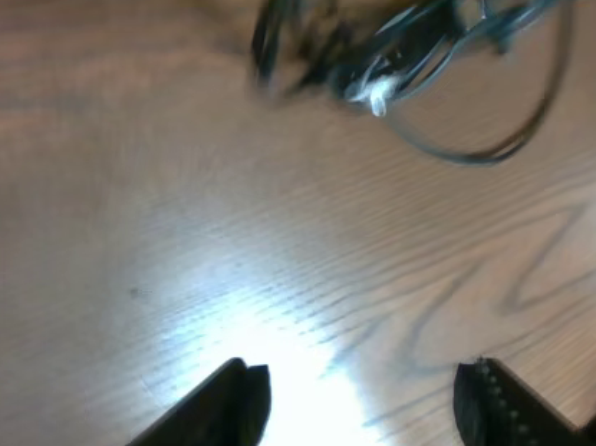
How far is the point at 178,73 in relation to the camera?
250 mm

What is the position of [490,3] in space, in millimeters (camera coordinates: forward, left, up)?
(293, -127, 146)

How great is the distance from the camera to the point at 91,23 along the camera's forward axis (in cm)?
23.6

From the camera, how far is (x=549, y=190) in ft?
1.09

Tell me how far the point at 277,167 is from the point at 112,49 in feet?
0.33

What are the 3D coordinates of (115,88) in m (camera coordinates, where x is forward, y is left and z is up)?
(0.243, 0.088, 0.067)

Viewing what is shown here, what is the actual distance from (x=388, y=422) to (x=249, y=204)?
18.4 cm

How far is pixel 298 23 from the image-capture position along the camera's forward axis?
262mm

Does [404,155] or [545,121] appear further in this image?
[545,121]

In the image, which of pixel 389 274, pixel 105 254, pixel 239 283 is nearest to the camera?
pixel 105 254

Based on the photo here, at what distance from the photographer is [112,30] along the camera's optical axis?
9.39 inches

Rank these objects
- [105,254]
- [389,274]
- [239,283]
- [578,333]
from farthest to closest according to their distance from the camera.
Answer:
[578,333], [389,274], [239,283], [105,254]

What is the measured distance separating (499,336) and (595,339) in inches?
4.32

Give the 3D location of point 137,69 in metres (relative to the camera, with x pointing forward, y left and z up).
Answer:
(0.244, 0.079, 0.077)

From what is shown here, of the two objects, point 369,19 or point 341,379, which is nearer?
point 369,19

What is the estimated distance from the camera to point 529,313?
1.136ft

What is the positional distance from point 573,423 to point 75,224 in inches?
16.41

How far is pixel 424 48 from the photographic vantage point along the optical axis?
0.935ft

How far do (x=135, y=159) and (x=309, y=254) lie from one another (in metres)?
0.11

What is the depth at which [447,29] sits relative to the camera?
28.7cm

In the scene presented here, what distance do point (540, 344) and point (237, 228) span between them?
0.26m

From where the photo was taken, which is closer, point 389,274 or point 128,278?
point 128,278

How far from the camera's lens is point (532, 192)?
32.8 cm
